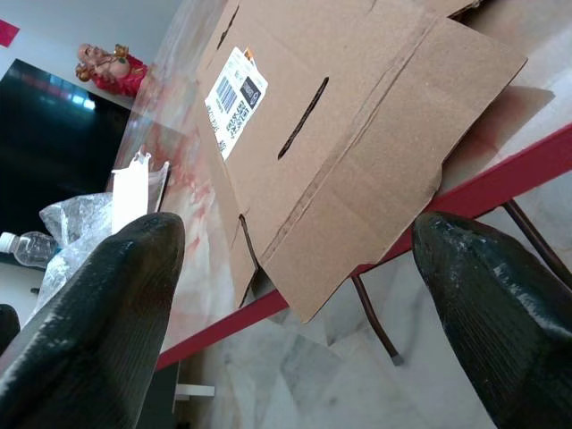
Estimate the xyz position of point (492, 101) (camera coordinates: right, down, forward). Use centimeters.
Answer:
(5.2, -2.8, 9.0)

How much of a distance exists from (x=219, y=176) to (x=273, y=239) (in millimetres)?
87

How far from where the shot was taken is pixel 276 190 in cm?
14.7

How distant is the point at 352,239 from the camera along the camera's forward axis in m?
0.112

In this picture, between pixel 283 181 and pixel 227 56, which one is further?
pixel 227 56

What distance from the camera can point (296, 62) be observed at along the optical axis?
16.5 cm

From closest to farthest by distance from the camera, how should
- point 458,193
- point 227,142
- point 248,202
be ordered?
point 458,193 < point 248,202 < point 227,142

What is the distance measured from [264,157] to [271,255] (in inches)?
2.01

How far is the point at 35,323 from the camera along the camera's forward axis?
5.6 centimetres

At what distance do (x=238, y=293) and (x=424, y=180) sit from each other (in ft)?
0.308

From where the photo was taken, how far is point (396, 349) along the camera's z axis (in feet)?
2.950

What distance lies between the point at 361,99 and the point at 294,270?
6.2 centimetres

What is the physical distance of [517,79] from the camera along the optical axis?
0.093 metres

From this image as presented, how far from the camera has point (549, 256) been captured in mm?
525

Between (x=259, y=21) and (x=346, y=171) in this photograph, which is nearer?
(x=346, y=171)

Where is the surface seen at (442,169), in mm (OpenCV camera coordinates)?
(44, -12, 100)

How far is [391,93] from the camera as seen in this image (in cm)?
10.8

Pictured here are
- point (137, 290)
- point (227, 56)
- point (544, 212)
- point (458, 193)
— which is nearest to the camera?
point (137, 290)

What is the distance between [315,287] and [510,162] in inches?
2.62

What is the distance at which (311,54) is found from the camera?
155mm

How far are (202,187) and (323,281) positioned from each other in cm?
17.1

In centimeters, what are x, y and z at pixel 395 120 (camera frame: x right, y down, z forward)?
(3.2, -2.7, 10.5)
